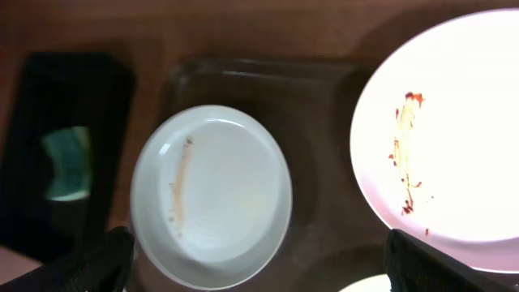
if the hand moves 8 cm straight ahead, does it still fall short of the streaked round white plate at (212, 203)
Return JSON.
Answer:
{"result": true}
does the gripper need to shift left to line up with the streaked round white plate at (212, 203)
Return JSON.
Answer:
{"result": true}
